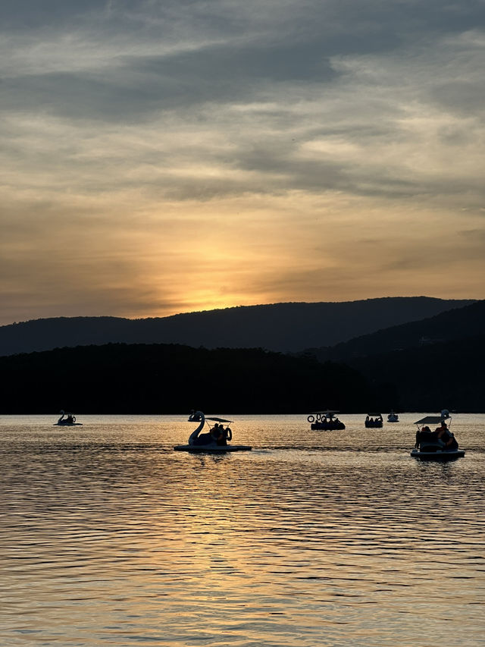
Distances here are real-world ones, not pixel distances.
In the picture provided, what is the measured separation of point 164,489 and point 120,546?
2812cm

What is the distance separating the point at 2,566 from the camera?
105 feet

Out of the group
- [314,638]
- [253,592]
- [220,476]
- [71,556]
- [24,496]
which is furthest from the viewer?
[220,476]

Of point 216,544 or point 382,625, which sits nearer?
point 382,625

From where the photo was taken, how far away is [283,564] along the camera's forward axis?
1307 inches

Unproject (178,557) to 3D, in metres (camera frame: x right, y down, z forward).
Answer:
(-2.19, 8.00, 34.66)

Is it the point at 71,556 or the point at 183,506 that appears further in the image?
the point at 183,506

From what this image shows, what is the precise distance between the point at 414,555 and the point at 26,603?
1449cm

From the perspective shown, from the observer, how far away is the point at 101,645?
21.8 meters

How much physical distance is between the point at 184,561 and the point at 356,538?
8535mm

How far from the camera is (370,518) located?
154 feet

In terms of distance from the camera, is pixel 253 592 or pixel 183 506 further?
pixel 183 506

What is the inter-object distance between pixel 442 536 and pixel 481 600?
13164 mm

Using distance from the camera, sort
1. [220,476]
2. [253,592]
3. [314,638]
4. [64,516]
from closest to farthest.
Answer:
1. [314,638]
2. [253,592]
3. [64,516]
4. [220,476]

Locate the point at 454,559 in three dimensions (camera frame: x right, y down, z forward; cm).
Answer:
(714, 794, 3419)

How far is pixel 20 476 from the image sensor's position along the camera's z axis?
75.1 metres

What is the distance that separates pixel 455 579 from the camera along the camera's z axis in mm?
30109

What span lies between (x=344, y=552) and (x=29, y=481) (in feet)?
129

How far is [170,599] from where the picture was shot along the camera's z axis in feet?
88.4

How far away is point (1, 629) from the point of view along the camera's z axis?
23344 mm

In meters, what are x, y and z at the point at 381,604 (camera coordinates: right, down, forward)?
(3.60, 7.29, 26.28)

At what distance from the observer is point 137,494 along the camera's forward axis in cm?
6066

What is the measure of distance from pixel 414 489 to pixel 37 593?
41.7 meters
